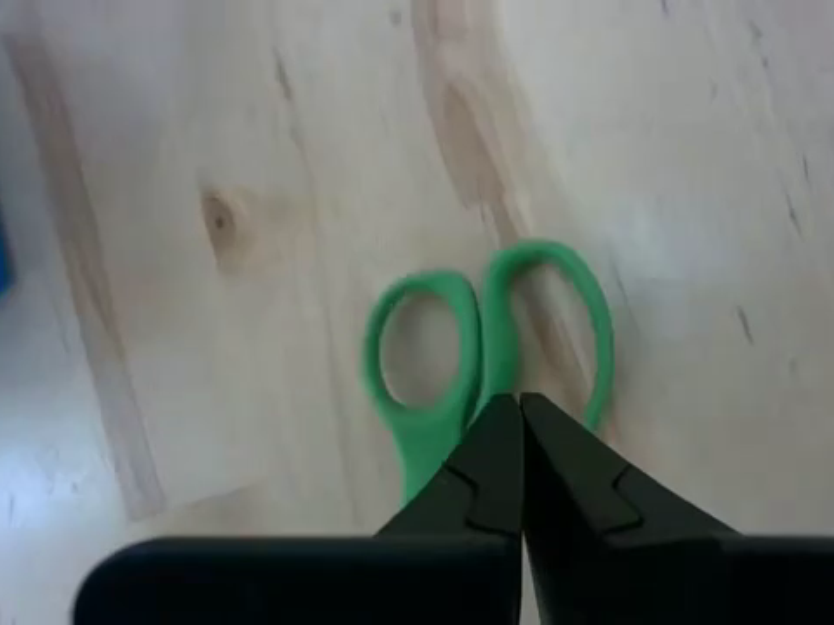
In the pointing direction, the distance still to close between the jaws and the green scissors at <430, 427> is 19 millimetres.
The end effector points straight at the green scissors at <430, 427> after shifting 19 millimetres to the left and 14 millimetres down.
